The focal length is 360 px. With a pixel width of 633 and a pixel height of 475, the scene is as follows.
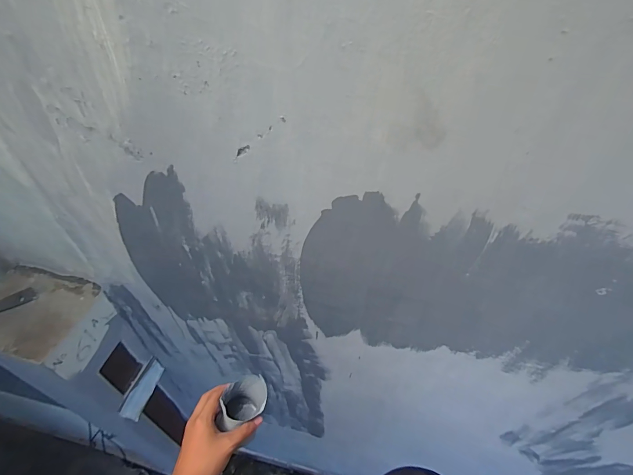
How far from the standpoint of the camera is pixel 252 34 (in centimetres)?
41.6

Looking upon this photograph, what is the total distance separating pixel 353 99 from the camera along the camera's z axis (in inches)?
17.14

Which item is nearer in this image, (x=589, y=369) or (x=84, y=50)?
(x=84, y=50)

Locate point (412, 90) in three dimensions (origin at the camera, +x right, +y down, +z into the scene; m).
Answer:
(0.113, -0.172, 0.409)

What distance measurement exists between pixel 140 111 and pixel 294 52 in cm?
27.1

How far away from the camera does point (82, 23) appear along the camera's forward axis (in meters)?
0.466

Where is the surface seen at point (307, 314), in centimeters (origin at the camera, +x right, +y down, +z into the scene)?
(-1.9, 18.1, 84.1)

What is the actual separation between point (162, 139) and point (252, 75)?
208mm

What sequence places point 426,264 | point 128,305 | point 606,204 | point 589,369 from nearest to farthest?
point 606,204, point 426,264, point 589,369, point 128,305

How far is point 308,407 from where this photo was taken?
1.339 metres

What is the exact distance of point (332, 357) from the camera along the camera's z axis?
0.988m

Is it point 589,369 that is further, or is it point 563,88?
point 589,369

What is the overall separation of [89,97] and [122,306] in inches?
27.53

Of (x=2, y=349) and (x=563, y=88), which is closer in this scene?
(x=563, y=88)

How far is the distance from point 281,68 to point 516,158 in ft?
1.018

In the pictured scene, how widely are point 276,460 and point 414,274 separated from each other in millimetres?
2183

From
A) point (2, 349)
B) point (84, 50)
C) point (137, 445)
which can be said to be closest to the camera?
point (84, 50)

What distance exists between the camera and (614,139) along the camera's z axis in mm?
379

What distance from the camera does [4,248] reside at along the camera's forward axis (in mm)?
1059

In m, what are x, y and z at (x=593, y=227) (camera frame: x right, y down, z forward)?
(0.387, -0.013, 0.472)

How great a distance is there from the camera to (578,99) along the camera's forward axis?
1.194ft

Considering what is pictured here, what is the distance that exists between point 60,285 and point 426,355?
100.1 centimetres

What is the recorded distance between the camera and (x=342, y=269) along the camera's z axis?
0.689 meters
